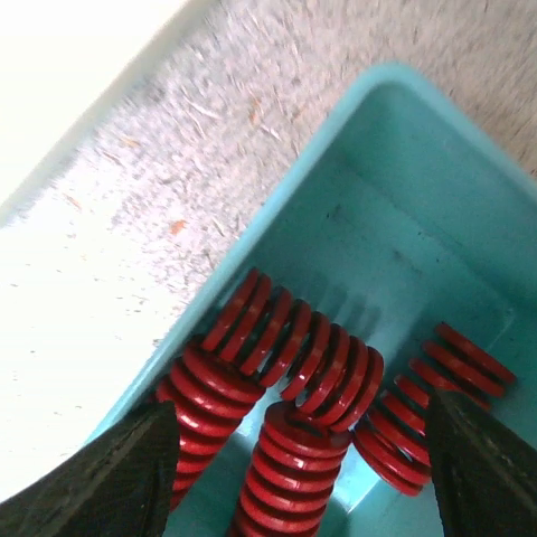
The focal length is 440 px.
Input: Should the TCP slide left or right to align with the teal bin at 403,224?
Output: Right
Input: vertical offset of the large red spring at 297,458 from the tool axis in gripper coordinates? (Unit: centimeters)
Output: Down by 4 centimeters
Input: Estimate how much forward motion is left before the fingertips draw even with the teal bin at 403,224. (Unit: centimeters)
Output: 7 centimeters
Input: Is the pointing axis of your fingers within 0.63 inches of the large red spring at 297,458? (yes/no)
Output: No
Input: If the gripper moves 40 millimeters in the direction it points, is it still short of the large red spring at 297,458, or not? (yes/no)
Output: No
